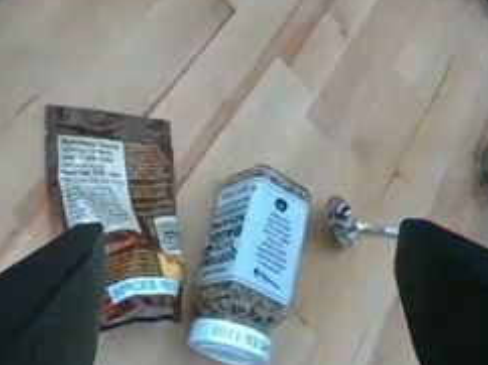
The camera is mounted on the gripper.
[request] To reach the brown packet, which vertical direction in the picture must the jar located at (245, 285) travel?
[reply] up
[request] Left or right: which way does the brown packet travel to reach the jar in this shot?
[reply] right
[request] Is the jar narrower than a width of 7 centimetres?
[reply] yes
